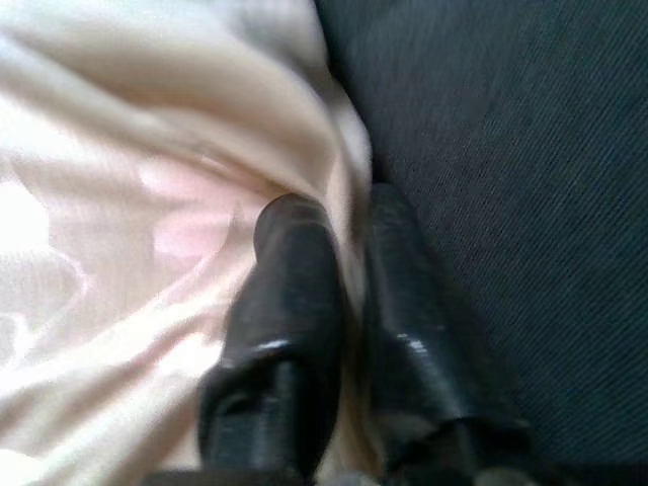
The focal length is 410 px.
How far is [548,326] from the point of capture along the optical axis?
0.275ft

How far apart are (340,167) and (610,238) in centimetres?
5.5

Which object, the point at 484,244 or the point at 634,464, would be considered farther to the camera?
the point at 484,244

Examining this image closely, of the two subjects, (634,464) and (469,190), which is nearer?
(634,464)

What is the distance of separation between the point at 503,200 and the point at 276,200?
49mm

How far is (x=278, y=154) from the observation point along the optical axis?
0.282 feet

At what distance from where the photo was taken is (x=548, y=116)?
0.08 m

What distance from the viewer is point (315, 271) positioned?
61mm

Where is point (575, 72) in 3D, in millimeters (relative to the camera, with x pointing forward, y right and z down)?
(81, 51, -34)

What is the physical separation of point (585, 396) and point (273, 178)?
0.08m

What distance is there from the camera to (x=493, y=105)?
8.9cm

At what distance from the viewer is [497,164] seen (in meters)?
0.09

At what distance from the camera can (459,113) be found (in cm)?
9.2

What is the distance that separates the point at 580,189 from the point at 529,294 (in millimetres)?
24

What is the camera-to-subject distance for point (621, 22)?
0.250 ft

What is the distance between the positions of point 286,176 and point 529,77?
0.06 metres

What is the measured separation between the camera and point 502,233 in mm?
88

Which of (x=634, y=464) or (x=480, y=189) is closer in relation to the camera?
(x=634, y=464)

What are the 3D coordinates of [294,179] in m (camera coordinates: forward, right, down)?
(0.087, -0.007, -0.013)

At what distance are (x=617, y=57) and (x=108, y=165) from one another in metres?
0.11

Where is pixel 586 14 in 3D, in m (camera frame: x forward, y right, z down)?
(0.080, 0.053, -0.045)
